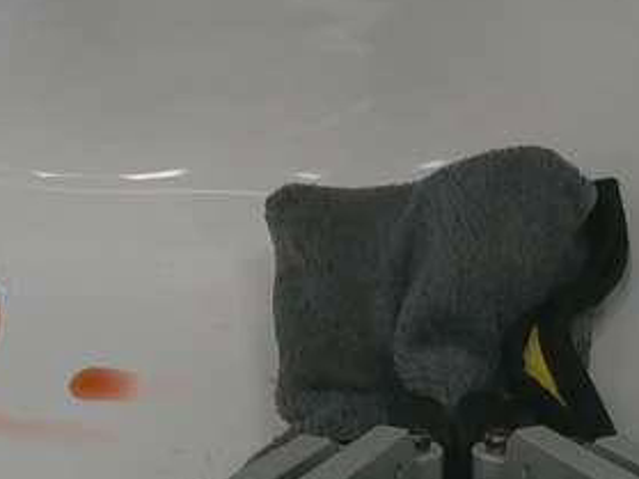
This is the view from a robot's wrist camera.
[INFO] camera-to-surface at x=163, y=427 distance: 11.4 in
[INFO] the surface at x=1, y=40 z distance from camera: 11.9 in
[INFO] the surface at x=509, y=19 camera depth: 9.8 in
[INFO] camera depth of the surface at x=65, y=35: 11.7 in
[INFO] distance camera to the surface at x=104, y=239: 12.5 in
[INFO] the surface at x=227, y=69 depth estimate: 11.5 in
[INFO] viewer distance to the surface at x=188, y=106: 11.9 in
